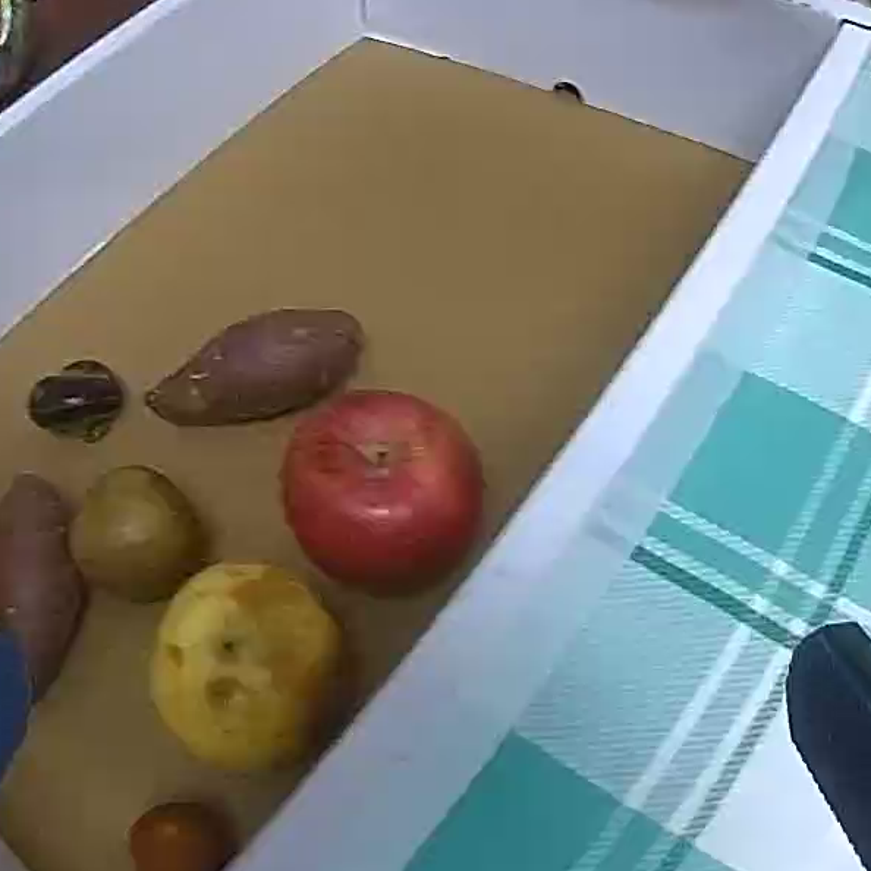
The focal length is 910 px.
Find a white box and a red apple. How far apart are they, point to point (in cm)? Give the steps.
White box: at (623, 418), depth ≈ 23.3 cm
Red apple: at (380, 490), depth ≈ 28.2 cm
Gap in the image plane ≈ 7.0 cm
Depth gap = 28.2 − 23.3 = 4.9 cm
Distance = √(gap in the image plane² + depth gap²) = √(7.0² + 4.9²) = 8.5 cm
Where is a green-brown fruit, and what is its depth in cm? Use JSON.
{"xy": [137, 530], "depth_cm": 30.1}
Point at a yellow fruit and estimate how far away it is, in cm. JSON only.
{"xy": [247, 662], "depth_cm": 25.5}
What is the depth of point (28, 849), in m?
0.267
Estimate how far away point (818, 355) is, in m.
0.355
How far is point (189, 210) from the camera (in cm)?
45.5
